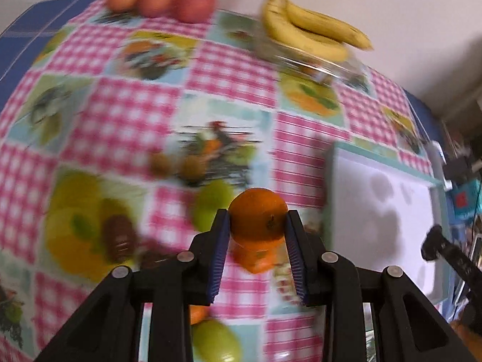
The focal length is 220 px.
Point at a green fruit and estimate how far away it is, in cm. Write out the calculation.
Location: (215, 195)
Opposite edges: (193, 224), (226, 182)
Size in the image = sqrt((226 - 193)^2 + (224 - 182)^2) = 53 px
True size: about 4.8 cm
Depth = focal length * true size / size in the image = 220 * 4.8 / 53 = 19.9 cm
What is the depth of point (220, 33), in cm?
34.2
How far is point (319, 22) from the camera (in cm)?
29.6
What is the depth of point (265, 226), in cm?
10.9
